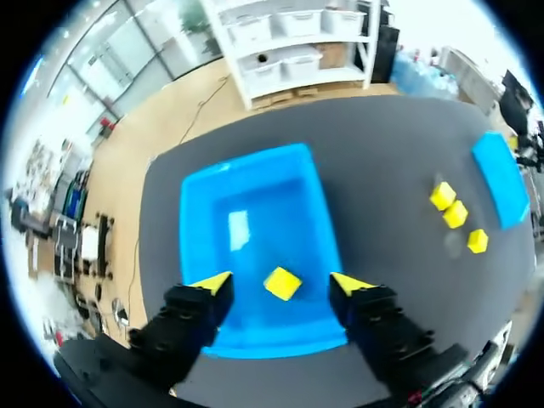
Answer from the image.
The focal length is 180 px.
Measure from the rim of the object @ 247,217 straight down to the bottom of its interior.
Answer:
7 centimetres
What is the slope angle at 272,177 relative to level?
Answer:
86°
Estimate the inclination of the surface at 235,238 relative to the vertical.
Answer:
90°
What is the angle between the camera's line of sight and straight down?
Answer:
23°
